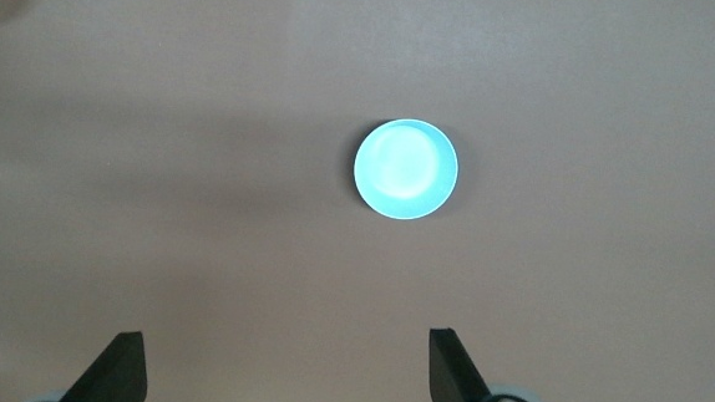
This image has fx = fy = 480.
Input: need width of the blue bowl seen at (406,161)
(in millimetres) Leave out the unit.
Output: 122
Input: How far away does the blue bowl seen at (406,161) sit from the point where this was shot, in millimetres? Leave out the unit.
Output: 588
